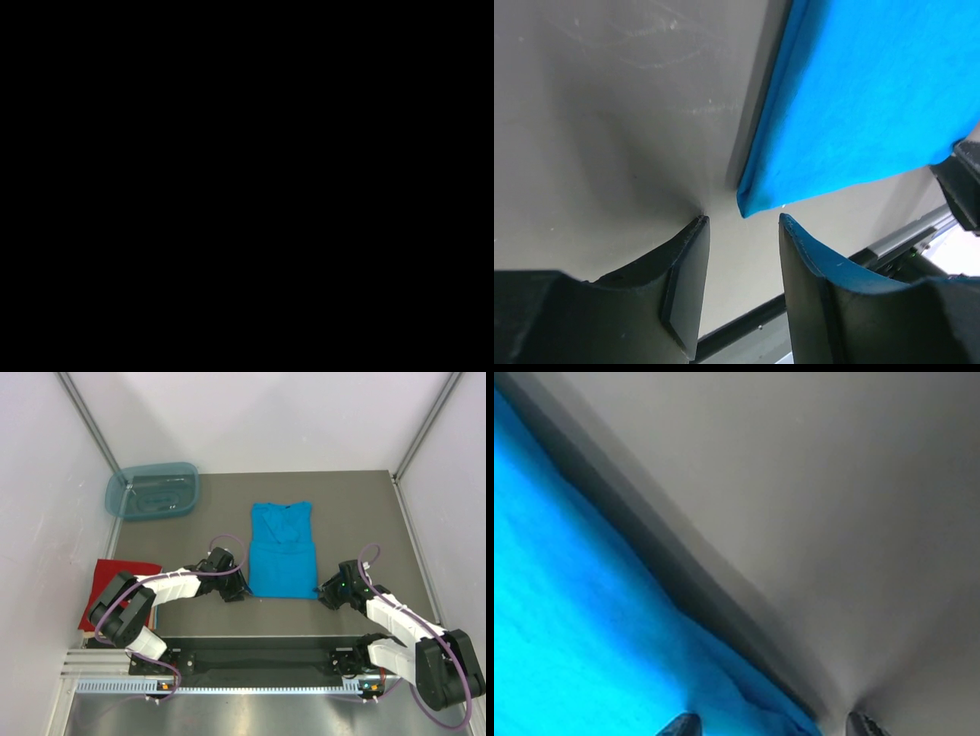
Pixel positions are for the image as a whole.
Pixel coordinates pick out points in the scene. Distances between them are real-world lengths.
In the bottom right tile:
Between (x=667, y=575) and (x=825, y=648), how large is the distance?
45mm

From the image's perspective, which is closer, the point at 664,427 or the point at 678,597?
the point at 664,427

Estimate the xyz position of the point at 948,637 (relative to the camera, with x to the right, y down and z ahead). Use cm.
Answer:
(4.0, 1.6, 11.5)

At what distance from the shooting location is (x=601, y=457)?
0.491 ft

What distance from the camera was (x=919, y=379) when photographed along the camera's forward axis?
96 millimetres

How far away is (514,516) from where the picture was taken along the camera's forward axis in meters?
0.153

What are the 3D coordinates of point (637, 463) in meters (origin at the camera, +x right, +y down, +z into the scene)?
(-0.022, -0.019, 0.143)

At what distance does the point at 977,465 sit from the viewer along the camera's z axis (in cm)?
9.6

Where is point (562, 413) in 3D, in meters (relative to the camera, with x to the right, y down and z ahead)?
(-0.039, -0.031, 0.150)

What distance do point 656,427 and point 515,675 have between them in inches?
4.30

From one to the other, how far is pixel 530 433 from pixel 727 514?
0.182 ft

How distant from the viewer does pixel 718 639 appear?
15.2 centimetres

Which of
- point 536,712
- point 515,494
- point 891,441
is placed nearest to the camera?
point 891,441

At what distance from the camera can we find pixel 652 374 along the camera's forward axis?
127mm

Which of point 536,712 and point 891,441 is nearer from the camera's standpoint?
point 891,441

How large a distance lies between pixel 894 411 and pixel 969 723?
2.59 inches

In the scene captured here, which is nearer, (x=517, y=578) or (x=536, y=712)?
(x=517, y=578)

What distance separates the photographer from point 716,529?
0.456 ft

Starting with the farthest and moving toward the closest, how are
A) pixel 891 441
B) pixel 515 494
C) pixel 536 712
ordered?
pixel 536 712, pixel 515 494, pixel 891 441

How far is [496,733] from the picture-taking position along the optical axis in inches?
9.67

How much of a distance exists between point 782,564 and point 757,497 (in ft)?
0.050

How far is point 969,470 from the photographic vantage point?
9.8 centimetres

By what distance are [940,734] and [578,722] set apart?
0.116 metres
